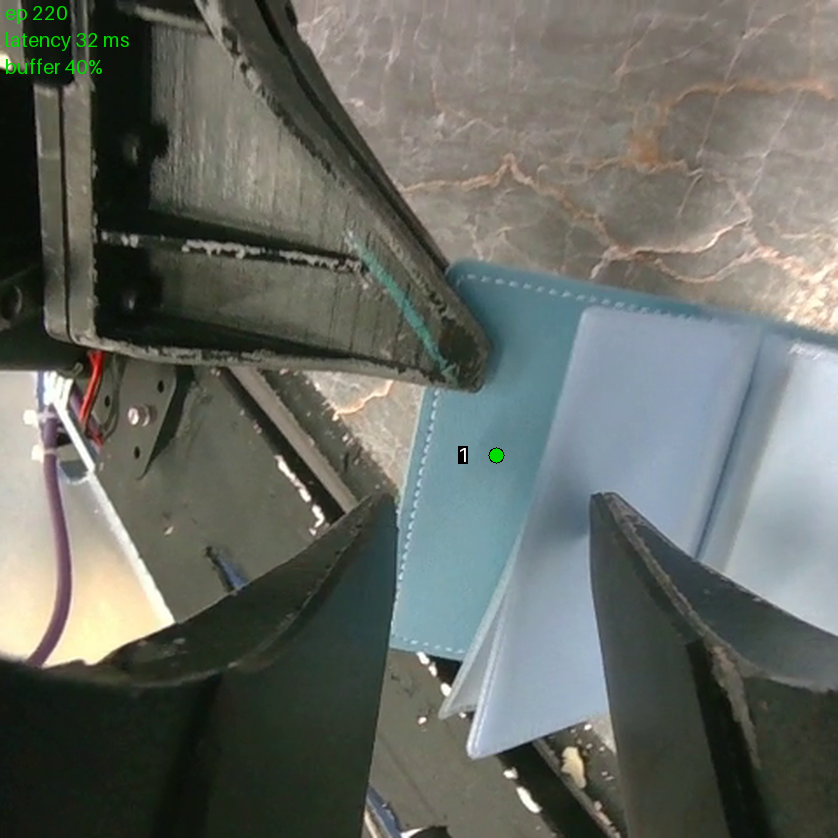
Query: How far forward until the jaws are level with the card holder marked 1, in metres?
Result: 0.024 m
